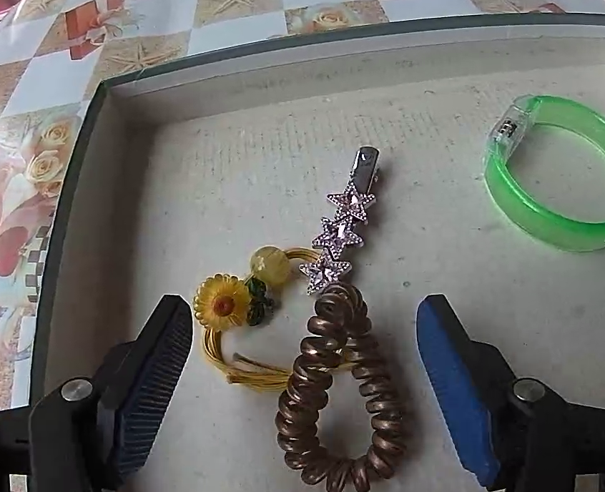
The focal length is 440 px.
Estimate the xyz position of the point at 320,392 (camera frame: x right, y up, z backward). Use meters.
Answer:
(0.005, -0.042, -0.120)

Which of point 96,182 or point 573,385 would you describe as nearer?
point 573,385

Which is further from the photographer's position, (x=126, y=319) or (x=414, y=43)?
(x=414, y=43)

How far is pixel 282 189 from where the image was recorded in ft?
0.585

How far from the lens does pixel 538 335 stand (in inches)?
5.25

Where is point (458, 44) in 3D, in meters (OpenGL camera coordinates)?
(0.077, 0.096, -0.189)

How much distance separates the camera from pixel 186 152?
0.643 ft

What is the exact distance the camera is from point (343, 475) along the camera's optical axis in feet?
0.377

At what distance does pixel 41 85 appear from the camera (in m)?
0.237

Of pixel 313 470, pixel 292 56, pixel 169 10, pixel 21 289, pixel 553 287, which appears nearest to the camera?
pixel 313 470

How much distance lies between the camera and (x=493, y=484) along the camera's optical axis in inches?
2.61

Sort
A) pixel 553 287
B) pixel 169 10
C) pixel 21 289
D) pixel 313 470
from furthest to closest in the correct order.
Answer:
pixel 169 10 > pixel 21 289 > pixel 553 287 > pixel 313 470

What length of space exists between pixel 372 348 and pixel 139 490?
90 mm

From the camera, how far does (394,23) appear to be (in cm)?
18.4

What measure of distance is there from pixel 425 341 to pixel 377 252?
0.051 meters

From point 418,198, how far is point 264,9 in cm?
18.2

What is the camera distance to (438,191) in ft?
0.552

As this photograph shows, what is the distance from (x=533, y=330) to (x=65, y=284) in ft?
0.524

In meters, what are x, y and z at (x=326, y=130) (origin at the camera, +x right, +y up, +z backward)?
(0.011, 0.052, -0.193)

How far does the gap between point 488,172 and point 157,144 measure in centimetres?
15.0

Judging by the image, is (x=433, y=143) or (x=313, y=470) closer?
(x=313, y=470)

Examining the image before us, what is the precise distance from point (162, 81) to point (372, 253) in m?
0.123

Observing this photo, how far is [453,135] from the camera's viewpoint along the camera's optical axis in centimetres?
18.3
